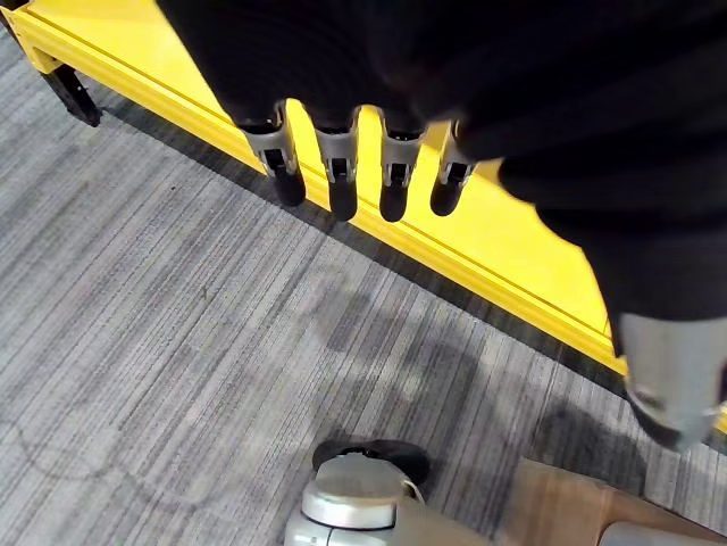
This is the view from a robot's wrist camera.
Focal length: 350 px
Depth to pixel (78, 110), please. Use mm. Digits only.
599
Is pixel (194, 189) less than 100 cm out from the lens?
Yes
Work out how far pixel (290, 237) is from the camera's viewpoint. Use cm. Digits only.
62.7
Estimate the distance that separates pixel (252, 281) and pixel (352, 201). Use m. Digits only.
0.450
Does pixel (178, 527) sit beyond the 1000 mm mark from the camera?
No
